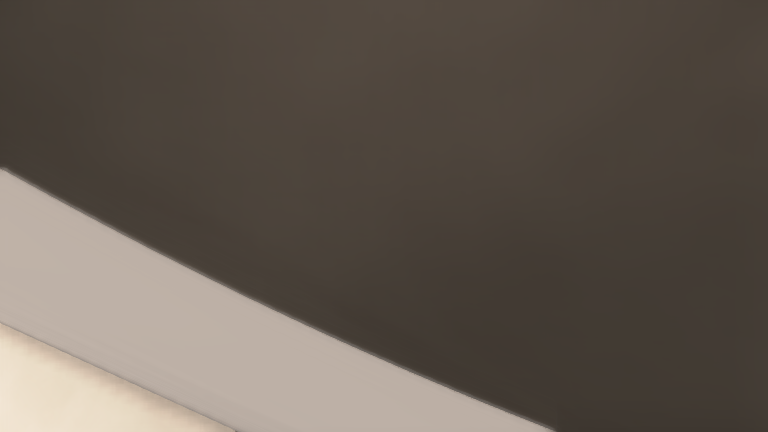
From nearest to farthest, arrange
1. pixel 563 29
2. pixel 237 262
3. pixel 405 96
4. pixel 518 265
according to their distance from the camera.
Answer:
pixel 563 29 → pixel 405 96 → pixel 518 265 → pixel 237 262

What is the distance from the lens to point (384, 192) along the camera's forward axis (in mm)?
273

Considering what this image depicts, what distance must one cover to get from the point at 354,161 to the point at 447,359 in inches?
10.73

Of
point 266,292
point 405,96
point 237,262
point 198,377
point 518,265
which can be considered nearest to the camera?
point 198,377

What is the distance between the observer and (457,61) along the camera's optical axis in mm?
178

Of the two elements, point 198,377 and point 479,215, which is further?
point 479,215

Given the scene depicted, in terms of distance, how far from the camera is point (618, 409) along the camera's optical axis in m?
0.425

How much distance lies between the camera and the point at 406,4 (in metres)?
0.166

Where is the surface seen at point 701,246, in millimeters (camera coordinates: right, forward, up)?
(96, 211, -9)

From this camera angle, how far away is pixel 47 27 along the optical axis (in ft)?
0.866

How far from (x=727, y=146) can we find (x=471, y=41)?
66 millimetres

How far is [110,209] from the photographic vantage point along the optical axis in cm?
50.8

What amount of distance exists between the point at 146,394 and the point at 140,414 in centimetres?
3.8

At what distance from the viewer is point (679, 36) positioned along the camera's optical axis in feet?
0.462

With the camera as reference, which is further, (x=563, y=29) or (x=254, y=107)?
(x=254, y=107)

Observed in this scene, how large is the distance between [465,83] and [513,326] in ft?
0.670

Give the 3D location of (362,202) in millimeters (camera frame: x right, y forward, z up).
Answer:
(-9, 292, 6)

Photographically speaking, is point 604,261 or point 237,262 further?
point 237,262

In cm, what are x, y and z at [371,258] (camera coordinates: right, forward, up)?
(-0.6, 35.7, -2.2)

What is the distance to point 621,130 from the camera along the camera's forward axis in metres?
0.176

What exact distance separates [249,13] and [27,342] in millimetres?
1380

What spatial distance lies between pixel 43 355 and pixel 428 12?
55.66 inches

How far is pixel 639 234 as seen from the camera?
220mm
